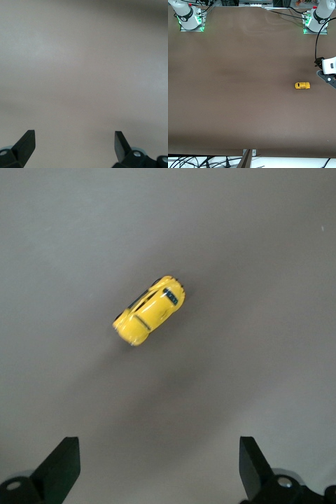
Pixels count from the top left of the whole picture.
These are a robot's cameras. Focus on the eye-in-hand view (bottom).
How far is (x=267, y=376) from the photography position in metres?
0.454

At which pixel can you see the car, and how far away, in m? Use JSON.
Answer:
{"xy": [150, 310], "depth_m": 0.346}

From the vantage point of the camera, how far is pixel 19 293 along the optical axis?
0.351 meters

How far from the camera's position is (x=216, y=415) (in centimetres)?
45.8

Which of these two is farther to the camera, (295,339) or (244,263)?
(295,339)

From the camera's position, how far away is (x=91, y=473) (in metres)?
0.449

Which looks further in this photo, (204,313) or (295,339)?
(295,339)

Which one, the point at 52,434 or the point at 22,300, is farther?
the point at 52,434

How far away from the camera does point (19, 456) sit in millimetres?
418

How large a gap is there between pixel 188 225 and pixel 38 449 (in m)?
0.399

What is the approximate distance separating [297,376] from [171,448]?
0.827 ft

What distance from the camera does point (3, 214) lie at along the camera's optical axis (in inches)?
12.71

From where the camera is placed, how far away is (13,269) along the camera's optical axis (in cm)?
34.2

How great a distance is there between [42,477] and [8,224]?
31.7 cm

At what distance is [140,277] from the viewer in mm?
371

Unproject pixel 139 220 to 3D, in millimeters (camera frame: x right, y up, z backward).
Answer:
(-37, 148, -349)

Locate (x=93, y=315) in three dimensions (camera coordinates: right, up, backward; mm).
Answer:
(-102, 27, -375)

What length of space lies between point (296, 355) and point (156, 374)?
0.782 feet
